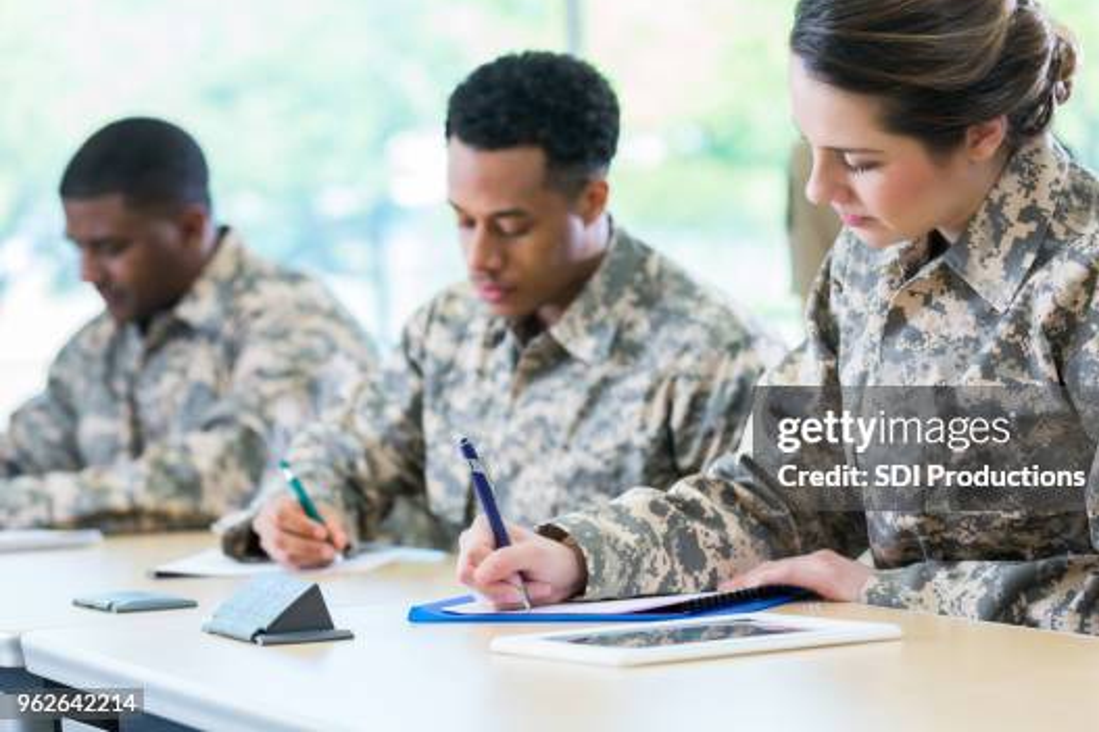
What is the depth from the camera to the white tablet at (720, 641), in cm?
349.2
